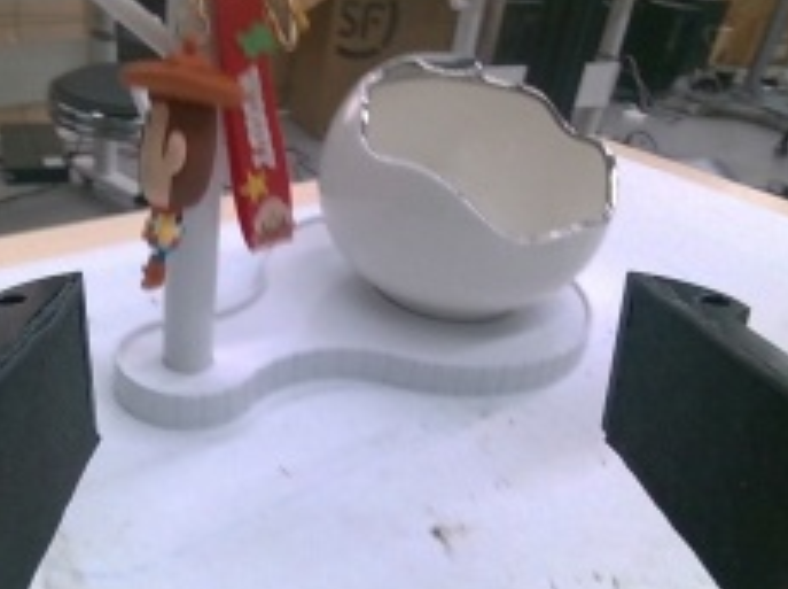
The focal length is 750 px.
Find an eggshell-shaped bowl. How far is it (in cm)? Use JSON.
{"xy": [455, 198], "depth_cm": 29.4}
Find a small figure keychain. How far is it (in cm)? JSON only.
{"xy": [190, 91], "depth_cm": 20.8}
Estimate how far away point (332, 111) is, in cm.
260.2
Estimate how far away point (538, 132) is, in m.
0.376
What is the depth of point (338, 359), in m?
0.320
